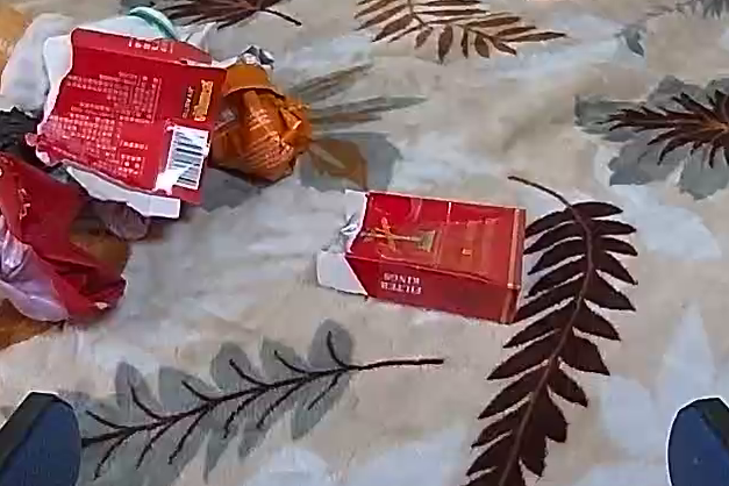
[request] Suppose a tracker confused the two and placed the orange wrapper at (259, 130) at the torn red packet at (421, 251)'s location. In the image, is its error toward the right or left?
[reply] Right
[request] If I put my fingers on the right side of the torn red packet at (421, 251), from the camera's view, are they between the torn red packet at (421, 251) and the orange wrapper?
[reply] No
